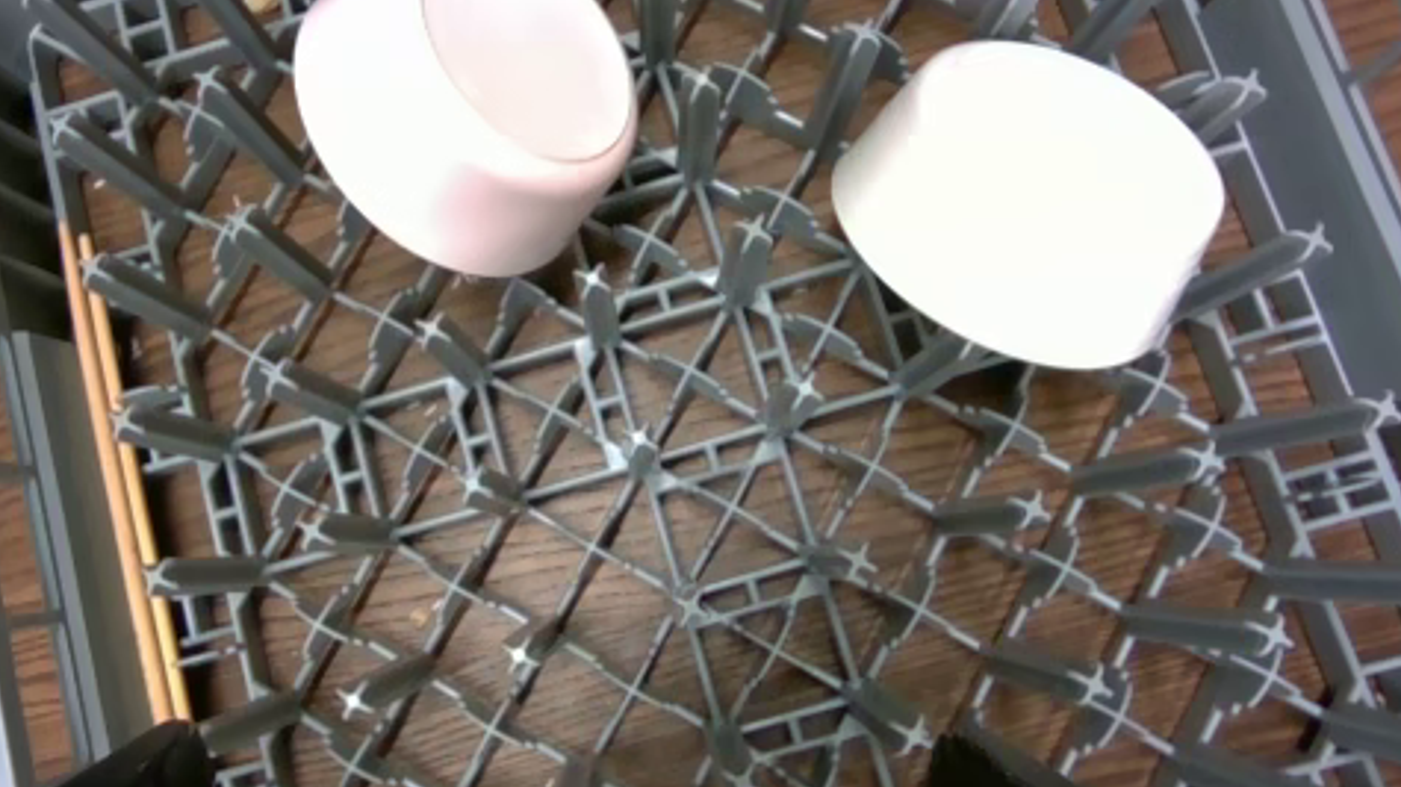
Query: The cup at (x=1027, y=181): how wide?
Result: About 10.4cm.
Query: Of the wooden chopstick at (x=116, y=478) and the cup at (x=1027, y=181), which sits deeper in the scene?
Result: The wooden chopstick.
